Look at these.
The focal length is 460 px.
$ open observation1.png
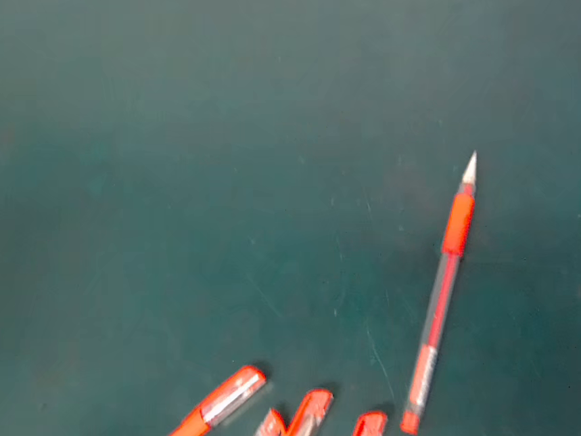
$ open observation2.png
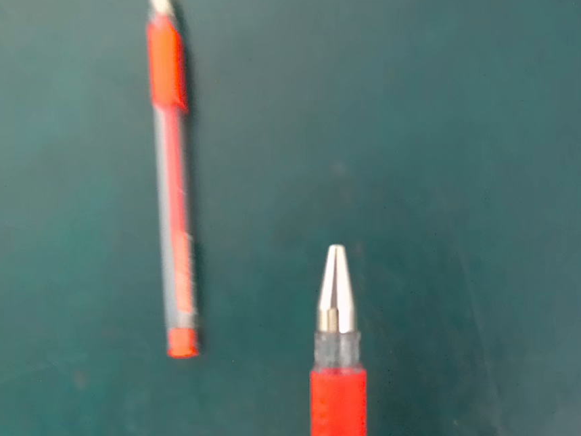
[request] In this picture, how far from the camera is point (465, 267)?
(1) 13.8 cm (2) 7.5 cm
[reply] (1)
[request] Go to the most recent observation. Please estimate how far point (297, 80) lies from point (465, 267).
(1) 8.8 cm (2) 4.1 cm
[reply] (1)
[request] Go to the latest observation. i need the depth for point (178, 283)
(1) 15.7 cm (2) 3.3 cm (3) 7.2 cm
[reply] (1)
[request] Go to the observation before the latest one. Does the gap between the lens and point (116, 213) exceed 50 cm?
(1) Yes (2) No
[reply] (2)
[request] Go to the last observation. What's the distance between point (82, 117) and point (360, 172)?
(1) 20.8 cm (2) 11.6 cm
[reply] (2)
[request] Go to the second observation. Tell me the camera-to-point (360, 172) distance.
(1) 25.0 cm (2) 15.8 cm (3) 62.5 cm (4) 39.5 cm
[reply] (2)
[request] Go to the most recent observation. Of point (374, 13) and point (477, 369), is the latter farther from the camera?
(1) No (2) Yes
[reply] (1)
